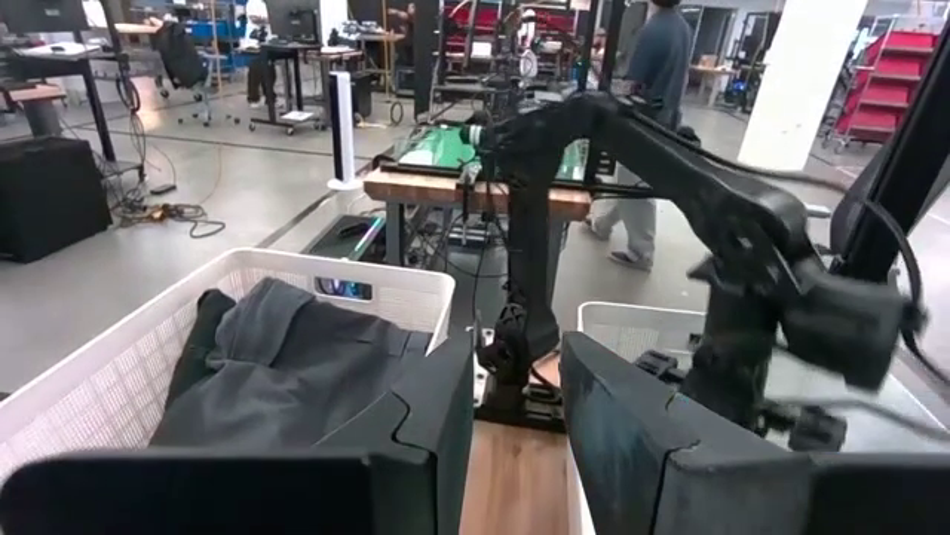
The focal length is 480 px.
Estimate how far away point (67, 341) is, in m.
2.168
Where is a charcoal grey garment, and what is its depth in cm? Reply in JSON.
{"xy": [308, 357], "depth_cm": 50.1}
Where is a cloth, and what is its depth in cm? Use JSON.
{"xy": [193, 370], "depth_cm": 49.6}
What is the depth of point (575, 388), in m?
0.091
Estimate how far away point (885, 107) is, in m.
4.439
